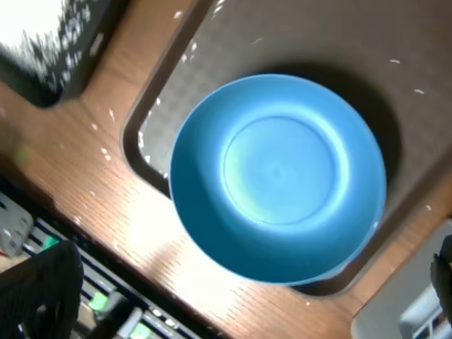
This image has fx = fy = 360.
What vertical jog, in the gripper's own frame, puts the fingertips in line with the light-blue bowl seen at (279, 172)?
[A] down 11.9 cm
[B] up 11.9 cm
A
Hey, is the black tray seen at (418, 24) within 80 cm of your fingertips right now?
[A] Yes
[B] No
A
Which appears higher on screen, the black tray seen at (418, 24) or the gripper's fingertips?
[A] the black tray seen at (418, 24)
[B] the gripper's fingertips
A
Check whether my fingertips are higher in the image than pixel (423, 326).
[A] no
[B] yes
B
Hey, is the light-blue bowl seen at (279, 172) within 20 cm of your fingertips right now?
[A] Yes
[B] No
B
